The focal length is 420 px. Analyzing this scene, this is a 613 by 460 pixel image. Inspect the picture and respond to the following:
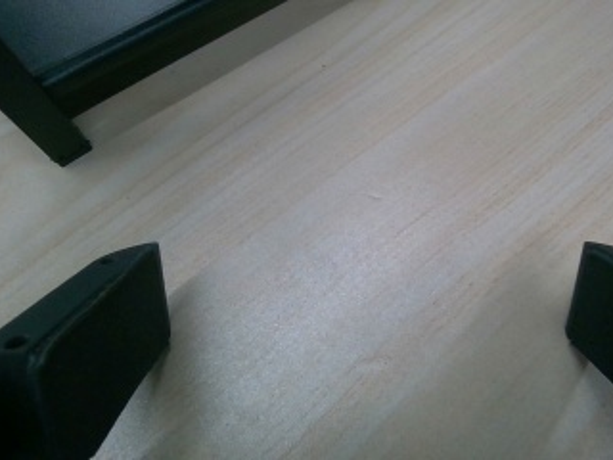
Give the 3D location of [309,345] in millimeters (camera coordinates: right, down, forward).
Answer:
(1, 36, 129)

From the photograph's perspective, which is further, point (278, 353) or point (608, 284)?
point (278, 353)

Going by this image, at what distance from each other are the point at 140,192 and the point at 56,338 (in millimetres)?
96

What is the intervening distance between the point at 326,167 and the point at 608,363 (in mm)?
106

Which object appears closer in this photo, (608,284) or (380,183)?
(608,284)

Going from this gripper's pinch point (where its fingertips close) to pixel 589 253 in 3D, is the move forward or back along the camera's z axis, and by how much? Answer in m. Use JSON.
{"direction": "back", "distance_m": 0.028}

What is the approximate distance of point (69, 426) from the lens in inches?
2.84

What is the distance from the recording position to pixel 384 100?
171 millimetres

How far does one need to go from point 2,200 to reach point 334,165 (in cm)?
12.4

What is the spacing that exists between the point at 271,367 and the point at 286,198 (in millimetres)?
59

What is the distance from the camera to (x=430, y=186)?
0.15 metres

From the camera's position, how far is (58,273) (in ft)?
0.48

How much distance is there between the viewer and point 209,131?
16.9 cm

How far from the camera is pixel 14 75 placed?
13.2 centimetres

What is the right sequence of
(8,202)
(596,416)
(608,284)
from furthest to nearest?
(8,202)
(596,416)
(608,284)

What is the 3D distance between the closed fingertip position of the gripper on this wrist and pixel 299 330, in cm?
3.5

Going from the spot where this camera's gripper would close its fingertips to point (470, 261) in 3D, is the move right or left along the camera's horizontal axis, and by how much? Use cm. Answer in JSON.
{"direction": "right", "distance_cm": 4.0}

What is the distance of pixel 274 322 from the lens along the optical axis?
0.13m

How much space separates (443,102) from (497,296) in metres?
0.08

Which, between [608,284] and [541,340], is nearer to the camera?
[608,284]

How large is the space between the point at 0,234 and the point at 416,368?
151 mm

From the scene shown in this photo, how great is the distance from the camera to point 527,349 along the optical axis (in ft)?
0.41

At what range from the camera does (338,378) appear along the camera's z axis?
12.5 cm

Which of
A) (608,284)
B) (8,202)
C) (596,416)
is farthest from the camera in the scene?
(8,202)

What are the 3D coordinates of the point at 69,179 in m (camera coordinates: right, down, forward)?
(-0.090, -0.019, 0.162)

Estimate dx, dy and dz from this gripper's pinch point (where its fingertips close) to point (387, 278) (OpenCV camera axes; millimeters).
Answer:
(12, 9, 24)

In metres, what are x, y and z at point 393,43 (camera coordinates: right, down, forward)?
(0.039, -0.084, 0.185)
